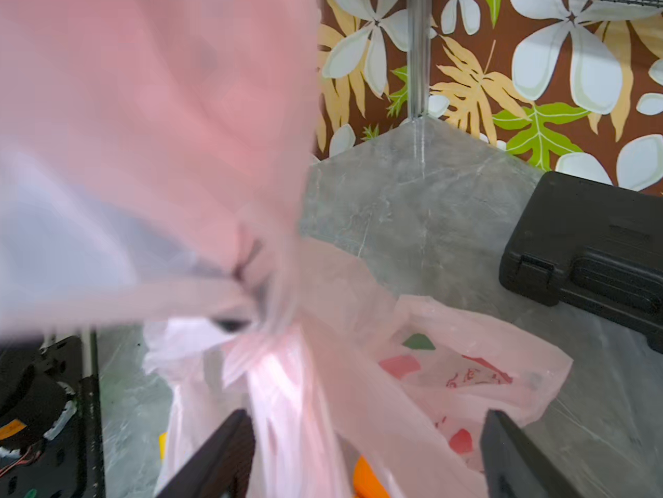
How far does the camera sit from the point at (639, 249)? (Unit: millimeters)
About 357 mm from the camera.

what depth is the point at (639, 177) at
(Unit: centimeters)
I'd say 47.3 cm.

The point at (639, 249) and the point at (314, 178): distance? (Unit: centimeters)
51.0 cm or so.

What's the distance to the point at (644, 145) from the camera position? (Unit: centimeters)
That's 44.9 cm.

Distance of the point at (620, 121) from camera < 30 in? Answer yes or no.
Yes

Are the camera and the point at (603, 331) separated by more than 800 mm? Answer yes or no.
No

